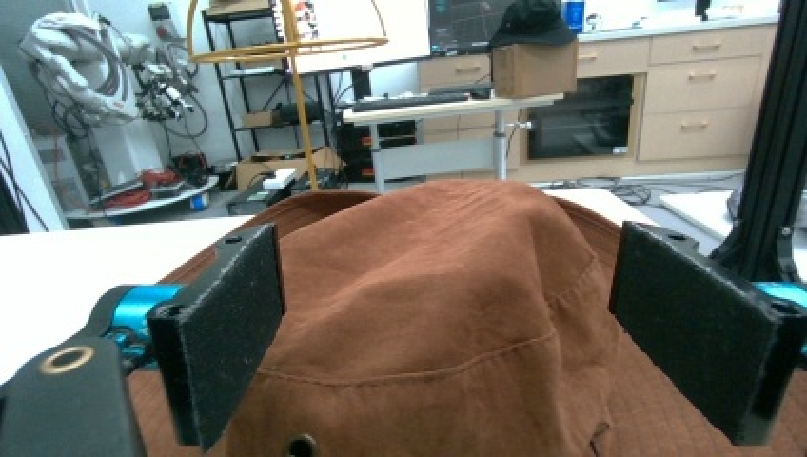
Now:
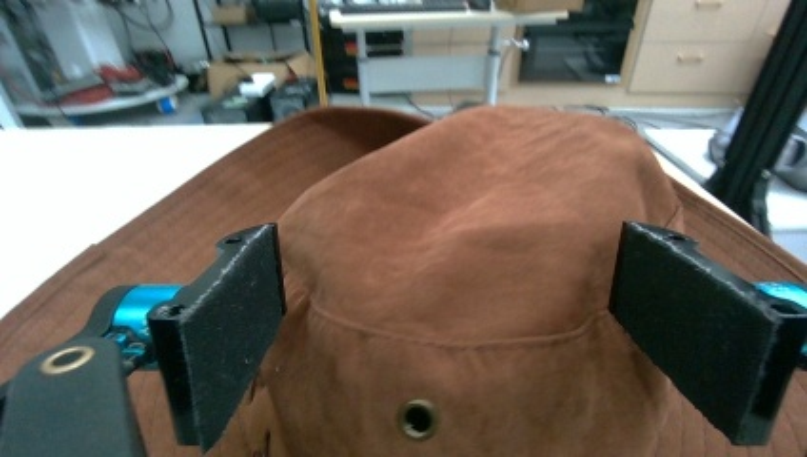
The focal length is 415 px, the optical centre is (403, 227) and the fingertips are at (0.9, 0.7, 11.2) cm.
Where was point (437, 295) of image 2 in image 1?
[329, 340]
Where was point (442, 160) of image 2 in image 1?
[371, 229]
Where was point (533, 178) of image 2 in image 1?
[446, 238]
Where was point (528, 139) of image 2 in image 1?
[457, 207]
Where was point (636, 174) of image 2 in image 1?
[529, 229]
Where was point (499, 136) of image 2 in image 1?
[435, 206]
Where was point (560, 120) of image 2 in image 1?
[486, 188]
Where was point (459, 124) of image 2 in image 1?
[397, 198]
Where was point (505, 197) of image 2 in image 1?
[415, 256]
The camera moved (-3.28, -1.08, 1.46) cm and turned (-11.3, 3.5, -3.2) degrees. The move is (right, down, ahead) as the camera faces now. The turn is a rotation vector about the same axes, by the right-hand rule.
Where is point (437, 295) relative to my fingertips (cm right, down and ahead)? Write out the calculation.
Same point in image 1: (329, 340)
Lens distortion: small
Without the rotation = (329, 340) rotated by (11.3, -3.5, 3.2) degrees = (301, 252)
Parallax in x = 301 − 437 = -136 px
Pixels from centre = 301 − 403 = -102 px
Depth = (focal length × move right − pixels from centre × move ahead) / parallax = (415 × (-3.28) − (-102) × 1.46) / (-136) = (-1361.2 − (-148.92)) / (-136) = -1212.28 / (-136) = 8.9 cm
Right of the camera = (x − centre x) × depth / focal length = (437 − 403) × 8.9 / 415 = 0.7 cm
Down from the camera = (y − centre y) × depth / focal length = (295 − 227) × 8.9 / 415 = 1.5 cm
Offset = (right, down, depth) − fingertips = (0.7, 1.5, 8.9) − (0.9, 0.7, 11.2) = (-0.2, 0.8, -2.3) cm
Would closing now pinch that exact spot? yes
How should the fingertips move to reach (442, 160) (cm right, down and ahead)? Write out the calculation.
Same point in image 1: (371, 229)
Lens distortion: small
Without the rotation = (371, 229) rotated by (11.3, -3.5, 3.2) degrees = (347, 143)
Parallax in x = 347 − 442 = -95 px
Pixels from centre = 347 − 403 = -56 px
Depth = (focal length × move right − pixels from centre × move ahead) / parallax = (415 × (-3.28) − (-56) × 1.46) / (-95) = (-1361.2 − (-81.76)) / (-95) = -1279.44 / (-95) = 13.5 cm
Right of the camera = (x − centre x) × depth / focal length = (442 − 403) × 13.5 / 415 = 1.3 cm
Down from the camera = (y − centre y) × depth / focal length = (160 − 227) × 13.5 / 415 = -2.2 cm
Offset = (right, down, depth) − fingertips = (1.3, -2.2, 13.5) − (0.9, 0.7, 11.2) = (0.4, -2.9, 2.3) cm
Would closing now pinch that exact spot? no
